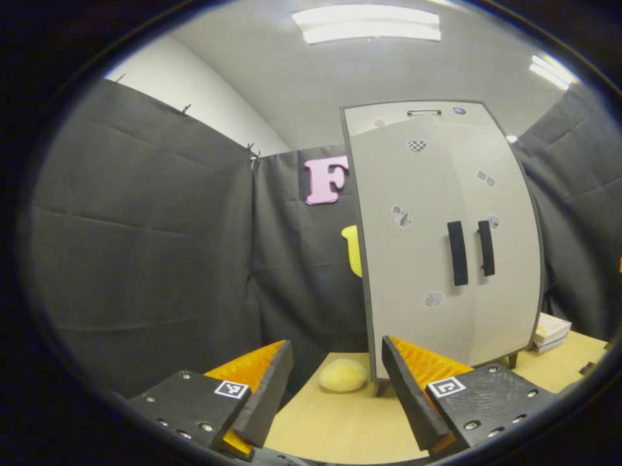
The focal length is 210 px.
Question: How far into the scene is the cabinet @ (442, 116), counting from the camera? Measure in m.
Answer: 0.476 m

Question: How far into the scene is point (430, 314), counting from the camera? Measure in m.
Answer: 0.415 m

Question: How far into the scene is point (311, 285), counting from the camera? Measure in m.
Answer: 1.023 m

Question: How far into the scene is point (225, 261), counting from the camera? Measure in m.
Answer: 0.923 m

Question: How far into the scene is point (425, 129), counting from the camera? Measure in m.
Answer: 0.480 m

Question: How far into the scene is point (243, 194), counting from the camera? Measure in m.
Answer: 1.174 m

